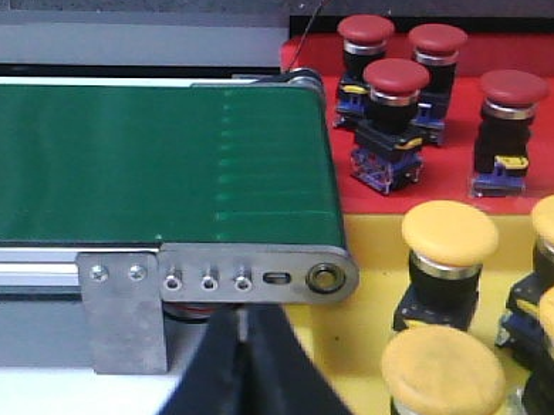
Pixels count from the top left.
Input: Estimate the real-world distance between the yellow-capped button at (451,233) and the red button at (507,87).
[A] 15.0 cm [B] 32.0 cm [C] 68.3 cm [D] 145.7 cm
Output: [A]
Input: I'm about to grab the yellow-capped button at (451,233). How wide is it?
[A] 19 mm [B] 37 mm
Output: [B]
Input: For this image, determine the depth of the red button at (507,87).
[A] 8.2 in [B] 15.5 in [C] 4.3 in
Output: [B]
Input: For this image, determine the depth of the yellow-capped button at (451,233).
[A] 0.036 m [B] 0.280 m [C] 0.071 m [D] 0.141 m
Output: [B]
